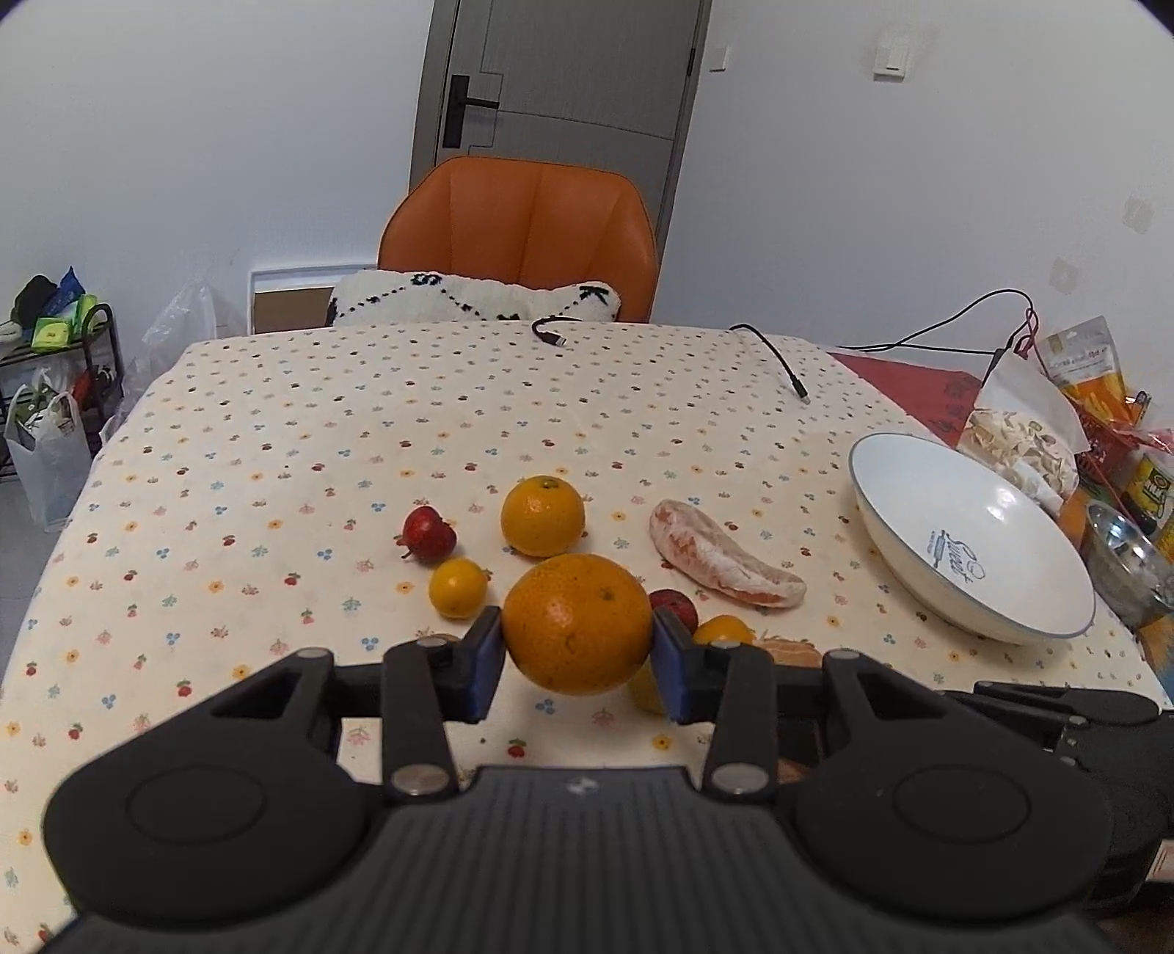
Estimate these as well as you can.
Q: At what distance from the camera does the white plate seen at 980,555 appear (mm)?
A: 308mm, roughly.
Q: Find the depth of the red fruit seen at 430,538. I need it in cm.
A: Approximately 23.3cm.
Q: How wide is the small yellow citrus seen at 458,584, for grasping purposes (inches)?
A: Probably around 0.9in.
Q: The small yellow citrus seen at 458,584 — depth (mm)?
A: It's 211mm away.
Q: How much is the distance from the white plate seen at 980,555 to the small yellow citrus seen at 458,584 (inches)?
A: Around 13.5in, point to point.
